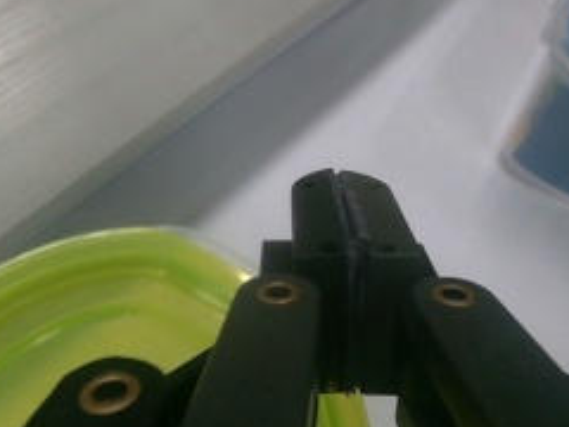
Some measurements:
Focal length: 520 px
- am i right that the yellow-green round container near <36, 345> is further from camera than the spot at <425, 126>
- no
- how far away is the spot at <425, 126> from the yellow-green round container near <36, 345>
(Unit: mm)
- 178 millimetres
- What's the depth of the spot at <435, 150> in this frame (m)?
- 0.227 metres
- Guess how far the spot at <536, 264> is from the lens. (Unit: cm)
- 19.7 centimetres
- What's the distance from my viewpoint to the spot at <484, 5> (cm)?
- 28.7 centimetres
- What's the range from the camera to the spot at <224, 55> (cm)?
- 23.2 centimetres
